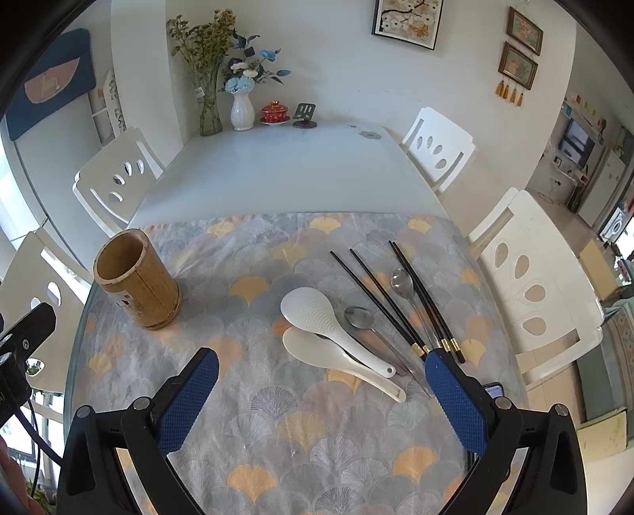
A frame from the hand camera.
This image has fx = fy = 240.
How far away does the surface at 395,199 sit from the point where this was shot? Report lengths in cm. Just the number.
52.2
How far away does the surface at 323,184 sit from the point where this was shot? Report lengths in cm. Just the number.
54.2
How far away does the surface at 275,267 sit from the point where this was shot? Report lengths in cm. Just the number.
38.0
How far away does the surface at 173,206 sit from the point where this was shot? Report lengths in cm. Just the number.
47.9
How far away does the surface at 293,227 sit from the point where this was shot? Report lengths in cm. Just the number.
43.2
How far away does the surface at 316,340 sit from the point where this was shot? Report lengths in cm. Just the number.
31.4
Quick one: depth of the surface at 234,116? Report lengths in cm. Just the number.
72.0
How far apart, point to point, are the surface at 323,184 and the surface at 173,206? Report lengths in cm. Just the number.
35.8
